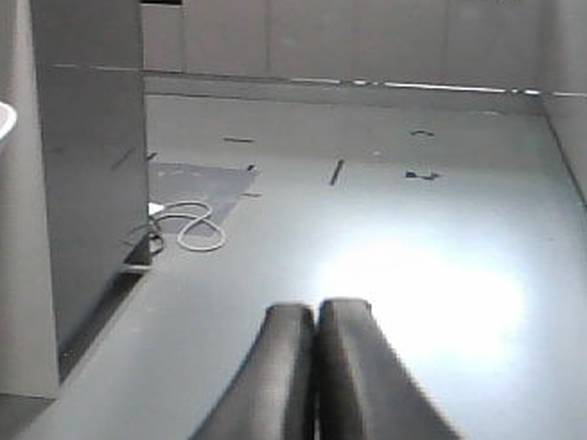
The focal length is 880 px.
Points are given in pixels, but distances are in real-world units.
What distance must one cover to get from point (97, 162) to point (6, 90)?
0.38 m

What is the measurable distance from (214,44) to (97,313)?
86.27 inches

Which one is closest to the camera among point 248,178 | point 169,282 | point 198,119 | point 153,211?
point 169,282

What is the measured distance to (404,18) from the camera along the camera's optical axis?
385.7 cm

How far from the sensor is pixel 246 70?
4.05 meters

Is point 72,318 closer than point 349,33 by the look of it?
Yes

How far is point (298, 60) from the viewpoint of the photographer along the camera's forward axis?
4.00m

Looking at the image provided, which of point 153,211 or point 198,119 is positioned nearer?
point 153,211

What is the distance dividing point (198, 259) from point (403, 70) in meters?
1.87

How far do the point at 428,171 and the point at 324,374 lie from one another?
3.10 metres

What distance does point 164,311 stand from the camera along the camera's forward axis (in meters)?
2.14

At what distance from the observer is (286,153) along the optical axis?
3346mm

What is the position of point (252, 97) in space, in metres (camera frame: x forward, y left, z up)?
(4.100, 0.193, 0.568)

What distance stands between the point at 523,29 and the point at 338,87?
85.7 centimetres

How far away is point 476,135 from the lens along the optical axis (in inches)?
141.10

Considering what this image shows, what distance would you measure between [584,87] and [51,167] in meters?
1.75

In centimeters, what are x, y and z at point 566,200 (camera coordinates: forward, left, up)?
(288.6, -88.8, 6.5)

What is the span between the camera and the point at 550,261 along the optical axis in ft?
7.98

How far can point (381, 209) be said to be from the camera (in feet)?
9.17

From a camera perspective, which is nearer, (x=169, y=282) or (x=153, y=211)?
(x=169, y=282)

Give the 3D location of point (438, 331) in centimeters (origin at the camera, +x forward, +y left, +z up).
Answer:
(205.7, -33.2, -25.3)

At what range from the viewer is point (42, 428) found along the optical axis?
1.71 m

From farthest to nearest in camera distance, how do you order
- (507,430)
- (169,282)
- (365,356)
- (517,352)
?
(169,282)
(517,352)
(507,430)
(365,356)
